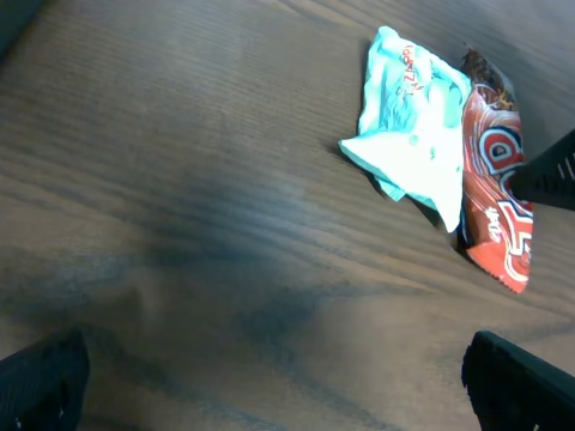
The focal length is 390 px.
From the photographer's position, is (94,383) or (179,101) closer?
(94,383)

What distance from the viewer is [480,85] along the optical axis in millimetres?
267

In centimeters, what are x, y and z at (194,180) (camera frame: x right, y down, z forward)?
(-4.7, -1.8, 19.6)

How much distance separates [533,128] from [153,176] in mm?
291

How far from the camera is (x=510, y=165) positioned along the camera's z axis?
248 millimetres

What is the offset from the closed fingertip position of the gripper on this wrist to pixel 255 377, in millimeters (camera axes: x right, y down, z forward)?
(-10, 38, 76)

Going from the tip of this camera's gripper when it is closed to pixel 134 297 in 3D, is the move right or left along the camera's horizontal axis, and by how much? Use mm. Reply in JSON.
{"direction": "left", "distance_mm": 62}

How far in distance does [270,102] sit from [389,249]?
0.111 meters

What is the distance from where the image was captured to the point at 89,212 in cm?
17.2

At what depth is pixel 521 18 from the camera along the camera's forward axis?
0.373 m

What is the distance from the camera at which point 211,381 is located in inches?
6.46

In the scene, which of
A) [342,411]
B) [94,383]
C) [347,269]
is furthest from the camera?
[347,269]

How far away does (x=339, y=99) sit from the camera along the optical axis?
0.252 metres

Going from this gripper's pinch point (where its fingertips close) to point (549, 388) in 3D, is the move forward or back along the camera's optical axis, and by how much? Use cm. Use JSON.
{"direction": "back", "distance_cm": 2.7}

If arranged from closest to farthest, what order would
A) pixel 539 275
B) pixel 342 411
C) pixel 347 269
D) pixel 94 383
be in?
pixel 94 383 < pixel 342 411 < pixel 347 269 < pixel 539 275

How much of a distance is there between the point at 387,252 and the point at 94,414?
6.31 inches

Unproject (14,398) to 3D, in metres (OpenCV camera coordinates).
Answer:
(-0.050, 0.034, 0.069)

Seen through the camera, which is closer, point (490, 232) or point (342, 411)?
point (342, 411)

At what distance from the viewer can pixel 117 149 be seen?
0.618 feet

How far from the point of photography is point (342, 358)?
0.188 metres

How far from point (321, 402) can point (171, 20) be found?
22.5 cm

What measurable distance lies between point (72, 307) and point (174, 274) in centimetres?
4.3

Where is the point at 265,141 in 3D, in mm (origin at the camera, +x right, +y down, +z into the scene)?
(-13, -42, 220)

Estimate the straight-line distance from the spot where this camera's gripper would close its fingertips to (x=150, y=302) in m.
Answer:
0.092

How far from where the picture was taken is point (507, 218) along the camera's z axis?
9.40 inches

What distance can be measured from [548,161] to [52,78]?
26.9cm
